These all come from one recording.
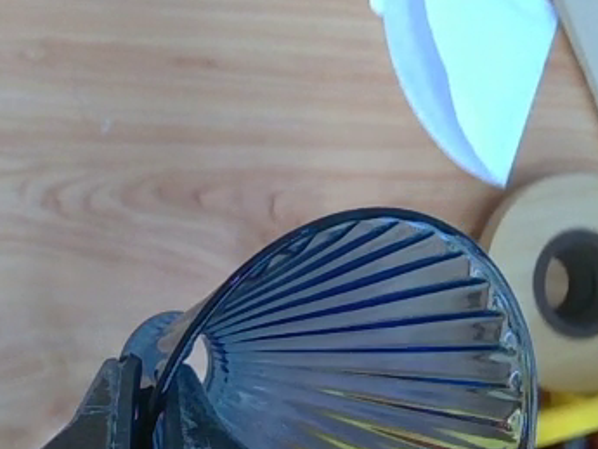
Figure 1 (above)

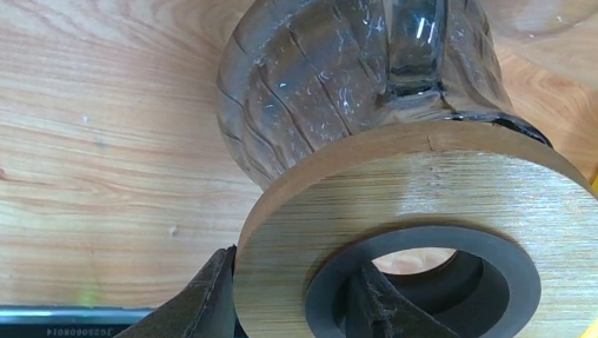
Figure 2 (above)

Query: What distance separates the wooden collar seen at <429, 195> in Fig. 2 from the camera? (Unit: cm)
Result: The wooden collar seen at <429, 195> in Fig. 2 appears at a camera distance of 11.2 cm.
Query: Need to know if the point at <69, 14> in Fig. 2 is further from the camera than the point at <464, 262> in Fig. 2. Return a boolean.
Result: true
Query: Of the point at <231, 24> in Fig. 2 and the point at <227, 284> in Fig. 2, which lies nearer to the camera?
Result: Comparing the point at <231, 24> in Fig. 2 with the point at <227, 284> in Fig. 2, the nearer to the camera is the point at <227, 284> in Fig. 2.
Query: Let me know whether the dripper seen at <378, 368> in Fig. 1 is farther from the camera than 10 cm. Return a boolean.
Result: true
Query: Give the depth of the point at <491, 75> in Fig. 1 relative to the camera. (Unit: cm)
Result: From where the picture was taken, the point at <491, 75> in Fig. 1 is about 44.8 cm away.
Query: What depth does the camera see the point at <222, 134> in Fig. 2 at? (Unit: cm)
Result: The camera is separated from the point at <222, 134> in Fig. 2 by 21.3 cm.
